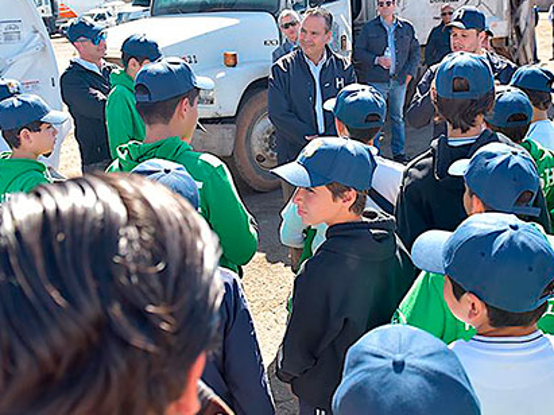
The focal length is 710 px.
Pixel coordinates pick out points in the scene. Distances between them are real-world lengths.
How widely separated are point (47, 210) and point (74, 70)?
541 centimetres

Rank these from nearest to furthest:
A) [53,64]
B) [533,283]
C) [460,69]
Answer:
[533,283] → [460,69] → [53,64]

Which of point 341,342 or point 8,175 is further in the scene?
point 8,175

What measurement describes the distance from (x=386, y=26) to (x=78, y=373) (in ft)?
27.8

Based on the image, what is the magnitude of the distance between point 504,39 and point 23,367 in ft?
46.9

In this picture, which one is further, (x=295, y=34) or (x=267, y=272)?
(x=295, y=34)

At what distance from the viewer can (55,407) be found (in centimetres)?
82

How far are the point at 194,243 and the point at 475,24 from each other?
617 cm

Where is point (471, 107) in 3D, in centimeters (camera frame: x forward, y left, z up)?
(333, -90, 47)

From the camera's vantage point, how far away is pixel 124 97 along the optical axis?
4919mm

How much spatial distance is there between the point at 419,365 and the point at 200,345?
61 centimetres

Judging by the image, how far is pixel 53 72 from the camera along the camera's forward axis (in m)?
7.90

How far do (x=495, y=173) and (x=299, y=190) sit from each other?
29.6 inches

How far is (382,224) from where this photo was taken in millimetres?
2698

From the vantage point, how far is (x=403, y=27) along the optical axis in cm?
890

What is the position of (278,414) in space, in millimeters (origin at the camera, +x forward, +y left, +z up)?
(4307, -8, -1252)

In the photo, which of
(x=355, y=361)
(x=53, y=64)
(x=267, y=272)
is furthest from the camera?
(x=53, y=64)

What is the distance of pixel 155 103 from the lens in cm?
329

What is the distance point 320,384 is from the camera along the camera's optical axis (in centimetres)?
275

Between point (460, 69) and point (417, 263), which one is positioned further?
point (460, 69)

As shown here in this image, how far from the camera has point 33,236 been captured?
0.86 m

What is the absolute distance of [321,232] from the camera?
3374 mm

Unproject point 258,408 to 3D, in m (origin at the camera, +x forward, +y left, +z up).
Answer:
(2.51, 0.07, -0.71)
